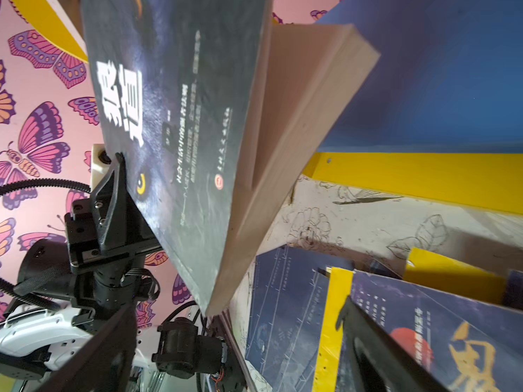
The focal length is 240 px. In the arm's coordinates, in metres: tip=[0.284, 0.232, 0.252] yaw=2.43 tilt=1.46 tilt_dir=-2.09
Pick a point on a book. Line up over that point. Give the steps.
Book: pixel (180, 104)
Where the gripper would land: (471, 380)
Error right in the image ≈ 0.034 m (as if seen from straight overhead; perspective puts the point's pixel left of the landing spot)
Error up in the image ≈ 0.068 m
Image right, in the arm's axes = (cos(yaw), sin(yaw)) = (cos(2.43), sin(2.43)) = (-0.757, 0.653)
Image up, in the arm's axes = (-sin(yaw), cos(yaw)) = (-0.653, -0.757)
Move = error right × image right + error up × image up = 0.034 × (-0.757, 0.653) + 0.068 × (-0.653, -0.757) = (-0.070, -0.029) m
New position = tip + move = (0.284, 0.232) + (-0.070, -0.029) = (0.214, 0.203) m
Distance to move = √((-0.070)² + (-0.029)²) = 0.076 m
Lined up to begin with (within 0.02 m)? 0.076 ≥ 0.02, so no
